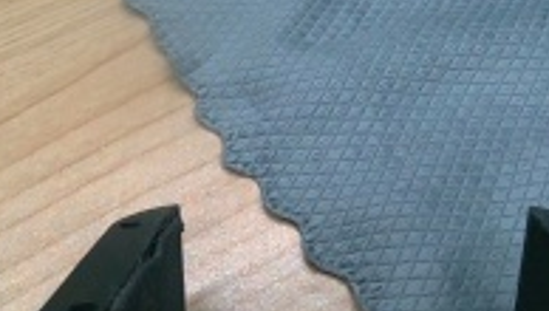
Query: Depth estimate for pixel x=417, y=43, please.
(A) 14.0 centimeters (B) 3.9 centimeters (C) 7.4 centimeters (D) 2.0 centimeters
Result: A
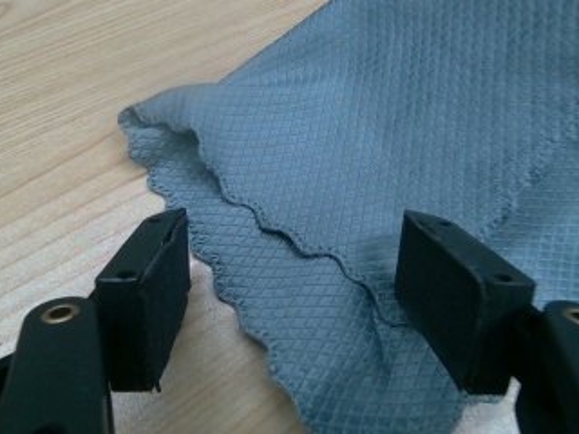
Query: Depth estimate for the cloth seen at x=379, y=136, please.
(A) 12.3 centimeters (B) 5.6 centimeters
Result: A
